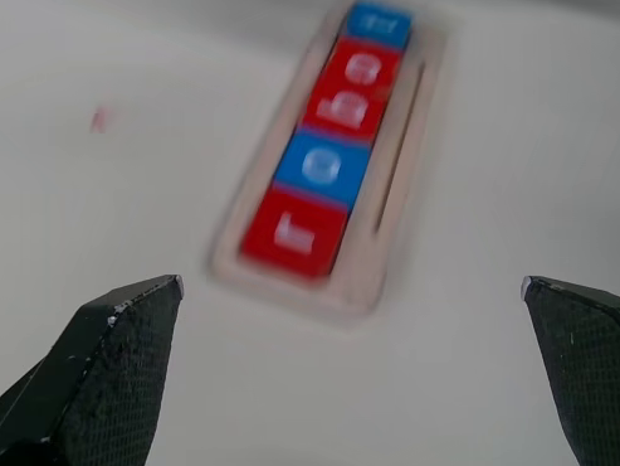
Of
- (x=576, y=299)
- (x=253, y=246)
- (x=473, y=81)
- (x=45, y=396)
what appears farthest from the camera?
(x=473, y=81)

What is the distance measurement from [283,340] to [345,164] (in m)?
0.072

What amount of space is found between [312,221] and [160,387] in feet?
0.316

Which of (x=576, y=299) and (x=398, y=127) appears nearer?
(x=576, y=299)

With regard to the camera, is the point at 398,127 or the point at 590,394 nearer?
the point at 590,394

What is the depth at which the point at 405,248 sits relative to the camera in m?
0.183

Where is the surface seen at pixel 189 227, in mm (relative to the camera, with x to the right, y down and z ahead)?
(-42, -2, 173)

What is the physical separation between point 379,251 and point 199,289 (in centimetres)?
6.4

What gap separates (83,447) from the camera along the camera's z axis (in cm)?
5.9

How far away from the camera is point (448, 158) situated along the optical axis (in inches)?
8.32

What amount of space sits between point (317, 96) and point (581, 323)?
0.151 m

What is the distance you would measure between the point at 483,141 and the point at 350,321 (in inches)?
4.26

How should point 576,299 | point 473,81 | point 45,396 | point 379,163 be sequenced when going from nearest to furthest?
point 45,396 → point 576,299 → point 379,163 → point 473,81

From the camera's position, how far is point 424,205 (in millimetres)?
195

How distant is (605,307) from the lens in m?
0.076

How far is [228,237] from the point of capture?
171 millimetres

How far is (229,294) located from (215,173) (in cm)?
5.0

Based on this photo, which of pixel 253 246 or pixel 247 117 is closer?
pixel 253 246

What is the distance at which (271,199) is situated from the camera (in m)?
0.177

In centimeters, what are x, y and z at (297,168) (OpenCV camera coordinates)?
(-0.5, -2.4, 18.6)

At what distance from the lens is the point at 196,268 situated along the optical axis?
165 millimetres

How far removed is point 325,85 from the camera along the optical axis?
0.696 ft

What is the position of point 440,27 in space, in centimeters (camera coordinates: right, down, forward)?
(6.7, -10.6, 26.0)
